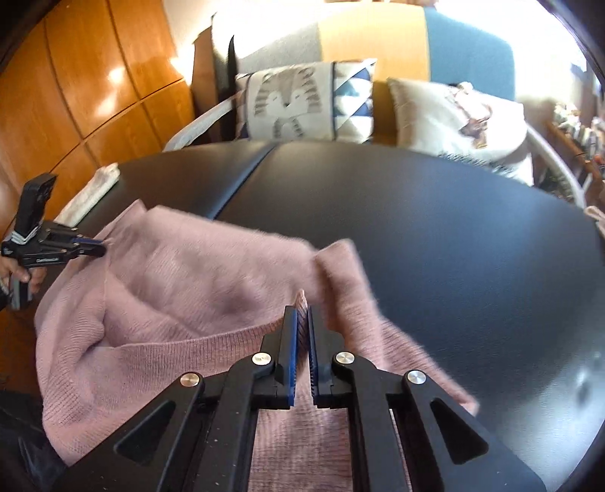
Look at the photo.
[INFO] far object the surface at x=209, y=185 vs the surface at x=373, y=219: The surface at x=209, y=185.
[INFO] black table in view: Yes.
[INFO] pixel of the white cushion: x=458, y=113
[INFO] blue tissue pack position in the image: No blue tissue pack in this image.
